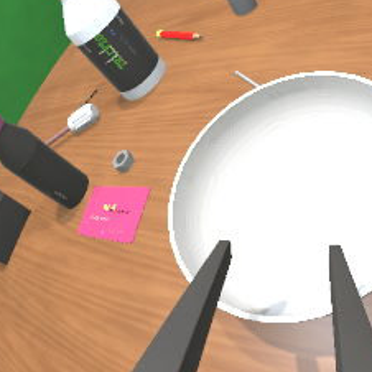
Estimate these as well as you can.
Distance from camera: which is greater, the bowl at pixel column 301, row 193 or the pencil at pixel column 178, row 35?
the pencil
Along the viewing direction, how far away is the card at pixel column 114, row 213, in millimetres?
348 mm
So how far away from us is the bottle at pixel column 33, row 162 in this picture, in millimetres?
344 mm
